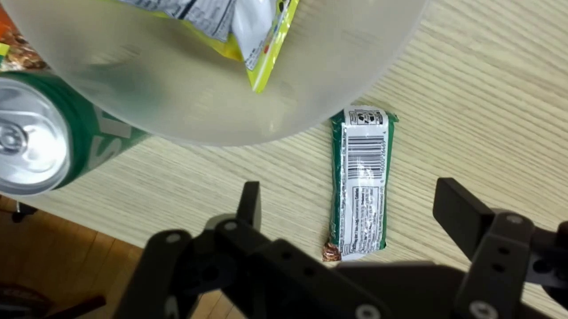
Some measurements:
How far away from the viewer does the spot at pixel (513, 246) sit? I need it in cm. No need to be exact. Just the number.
9
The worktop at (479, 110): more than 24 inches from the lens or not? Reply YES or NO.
NO.
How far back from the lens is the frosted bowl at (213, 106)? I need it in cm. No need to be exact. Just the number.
19
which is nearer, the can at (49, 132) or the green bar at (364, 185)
can
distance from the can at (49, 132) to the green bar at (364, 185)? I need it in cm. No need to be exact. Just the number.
19
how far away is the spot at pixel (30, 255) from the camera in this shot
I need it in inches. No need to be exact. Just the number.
43
